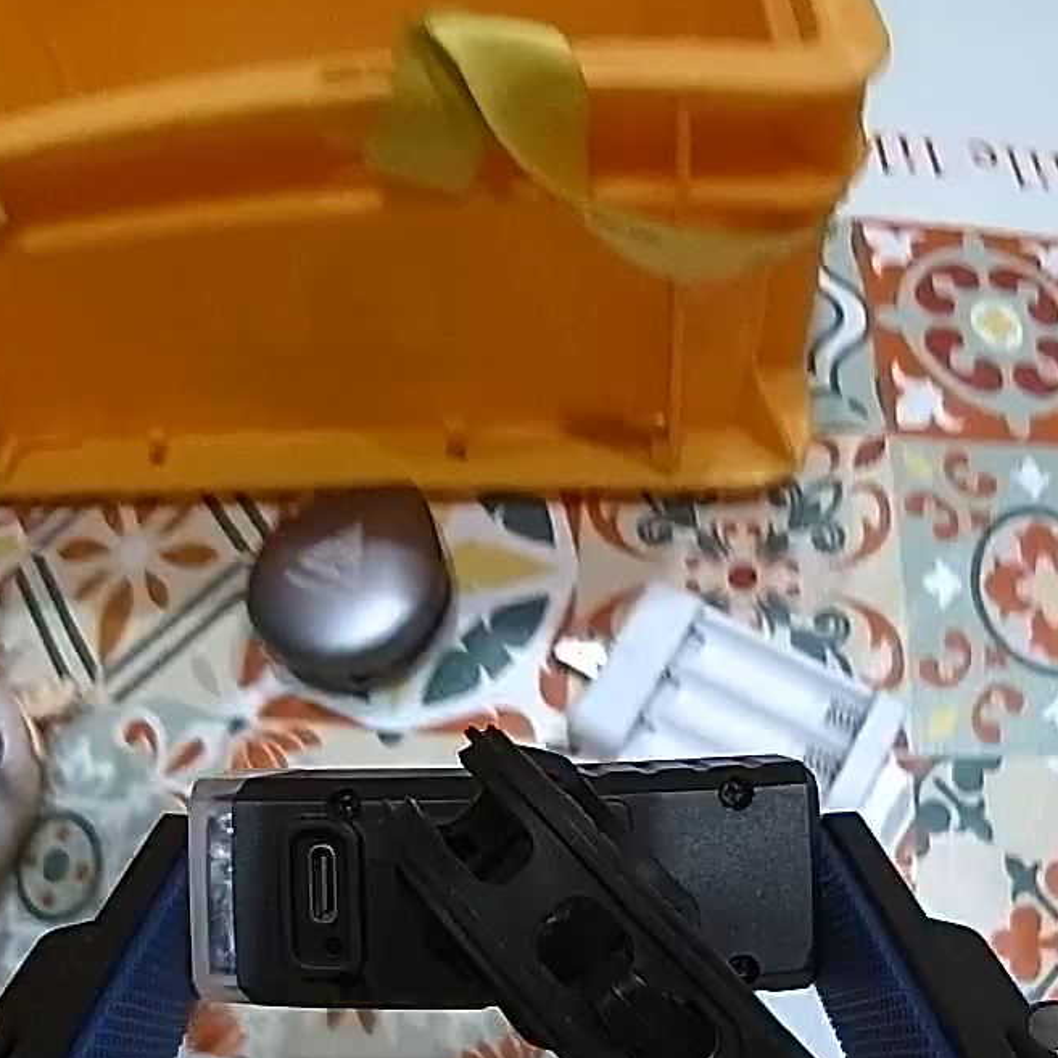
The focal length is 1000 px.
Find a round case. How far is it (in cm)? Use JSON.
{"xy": [355, 590], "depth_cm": 25.2}
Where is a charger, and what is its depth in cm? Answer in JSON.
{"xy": [720, 699], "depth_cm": 24.8}
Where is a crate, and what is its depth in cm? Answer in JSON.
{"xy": [332, 271], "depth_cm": 21.7}
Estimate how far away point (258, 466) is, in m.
0.29
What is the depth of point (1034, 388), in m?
0.29
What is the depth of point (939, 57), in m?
0.38
